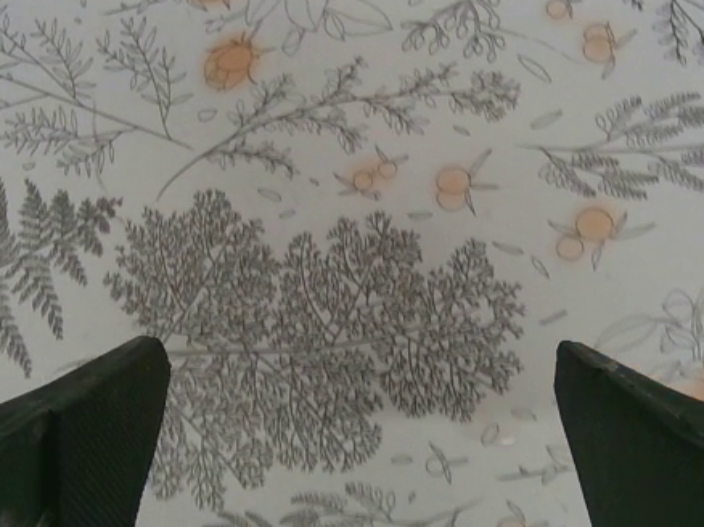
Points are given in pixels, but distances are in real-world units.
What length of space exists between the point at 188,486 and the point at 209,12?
171 mm

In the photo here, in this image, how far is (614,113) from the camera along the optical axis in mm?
209

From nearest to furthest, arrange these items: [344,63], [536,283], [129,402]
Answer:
[129,402] → [536,283] → [344,63]

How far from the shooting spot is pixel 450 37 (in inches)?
8.69

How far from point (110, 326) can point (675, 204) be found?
7.72 inches

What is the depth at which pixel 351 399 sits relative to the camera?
0.207 meters

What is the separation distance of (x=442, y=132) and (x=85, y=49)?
0.141m

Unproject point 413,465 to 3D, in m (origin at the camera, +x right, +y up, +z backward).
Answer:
(0.020, -0.065, -0.202)

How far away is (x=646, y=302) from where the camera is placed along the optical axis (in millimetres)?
198

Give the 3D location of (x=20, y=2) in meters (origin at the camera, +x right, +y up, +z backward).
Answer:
(-0.132, 0.104, -0.249)

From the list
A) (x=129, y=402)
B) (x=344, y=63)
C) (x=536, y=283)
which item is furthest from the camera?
(x=344, y=63)

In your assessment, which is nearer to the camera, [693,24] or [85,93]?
[693,24]

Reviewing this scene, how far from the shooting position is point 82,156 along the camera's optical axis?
23.5 centimetres

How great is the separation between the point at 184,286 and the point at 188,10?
10.5 centimetres

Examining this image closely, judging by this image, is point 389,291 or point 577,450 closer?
point 577,450

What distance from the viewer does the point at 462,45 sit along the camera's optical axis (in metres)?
0.220

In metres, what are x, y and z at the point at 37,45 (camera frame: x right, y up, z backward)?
(-0.122, 0.085, -0.245)

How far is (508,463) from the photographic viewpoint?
0.197 meters

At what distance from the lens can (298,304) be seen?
21.5 centimetres

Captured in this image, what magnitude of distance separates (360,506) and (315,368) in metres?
0.047

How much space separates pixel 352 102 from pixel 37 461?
0.165 meters

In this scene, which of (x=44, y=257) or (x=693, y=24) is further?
(x=44, y=257)

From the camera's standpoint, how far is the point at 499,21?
0.719ft
